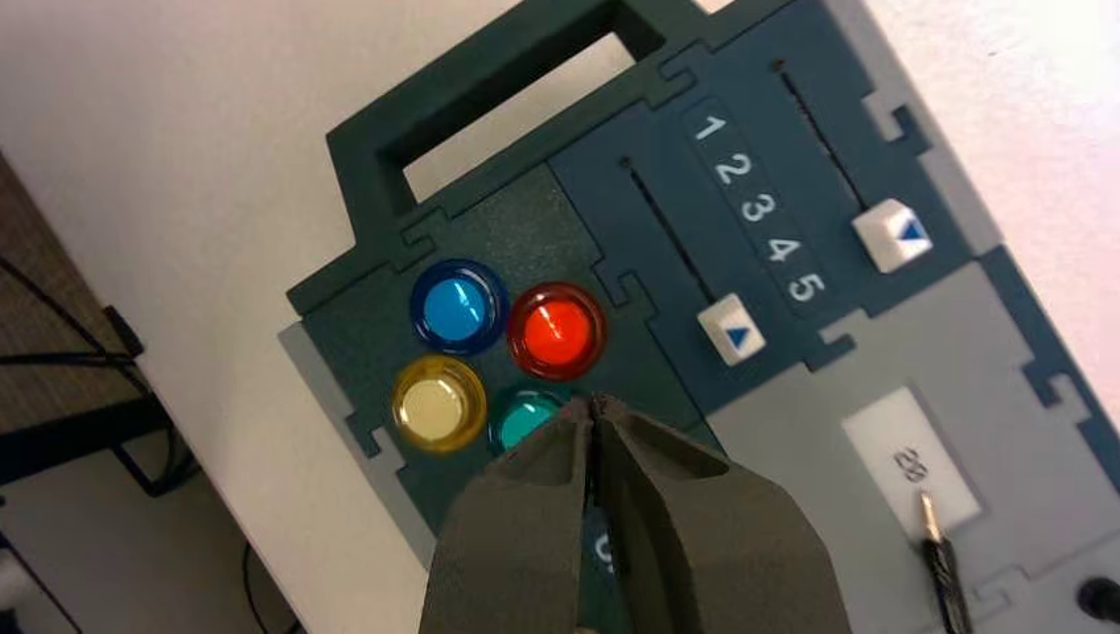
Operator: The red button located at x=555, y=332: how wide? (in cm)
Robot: About 3.1 cm
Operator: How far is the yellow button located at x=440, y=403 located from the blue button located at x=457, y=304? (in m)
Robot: About 0.033 m
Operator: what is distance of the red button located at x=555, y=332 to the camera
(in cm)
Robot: About 17.7 cm
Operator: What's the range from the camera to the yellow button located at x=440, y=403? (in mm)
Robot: About 181 mm
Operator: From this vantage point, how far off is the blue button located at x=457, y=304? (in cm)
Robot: About 17.8 cm
